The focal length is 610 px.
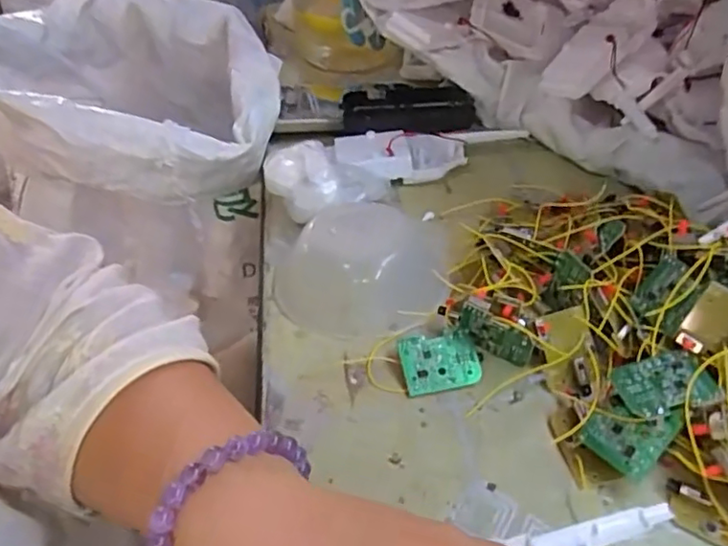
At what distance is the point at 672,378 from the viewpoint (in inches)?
11.08

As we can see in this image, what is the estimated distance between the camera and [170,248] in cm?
55.9

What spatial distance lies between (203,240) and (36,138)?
14.6 cm

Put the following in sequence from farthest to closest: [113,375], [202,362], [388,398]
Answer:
1. [388,398]
2. [202,362]
3. [113,375]

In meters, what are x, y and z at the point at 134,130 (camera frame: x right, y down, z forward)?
(-0.168, -0.105, 0.463)

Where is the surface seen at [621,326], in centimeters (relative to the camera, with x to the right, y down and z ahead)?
(14.3, 3.0, 33.1)

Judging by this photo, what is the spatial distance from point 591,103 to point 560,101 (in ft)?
0.08

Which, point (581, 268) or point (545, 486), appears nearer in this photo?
point (545, 486)

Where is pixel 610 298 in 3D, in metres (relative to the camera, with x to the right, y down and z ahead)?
(0.139, 0.014, 0.336)

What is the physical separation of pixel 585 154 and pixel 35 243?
390mm

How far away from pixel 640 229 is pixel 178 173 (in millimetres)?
332

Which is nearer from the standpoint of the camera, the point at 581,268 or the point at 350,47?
the point at 581,268

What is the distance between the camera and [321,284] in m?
0.39

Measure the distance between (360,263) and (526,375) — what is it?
0.388 ft

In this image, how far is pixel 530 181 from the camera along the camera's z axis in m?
0.48

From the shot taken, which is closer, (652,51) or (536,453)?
(536,453)

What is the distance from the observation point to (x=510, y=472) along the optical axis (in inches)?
11.58

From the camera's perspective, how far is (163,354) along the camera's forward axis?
280 millimetres

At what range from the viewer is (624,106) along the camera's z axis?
482mm

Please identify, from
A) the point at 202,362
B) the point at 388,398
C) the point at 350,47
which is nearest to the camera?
the point at 202,362

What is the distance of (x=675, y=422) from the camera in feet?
0.90

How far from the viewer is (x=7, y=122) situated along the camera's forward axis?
513 mm

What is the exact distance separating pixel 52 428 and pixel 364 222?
211 mm
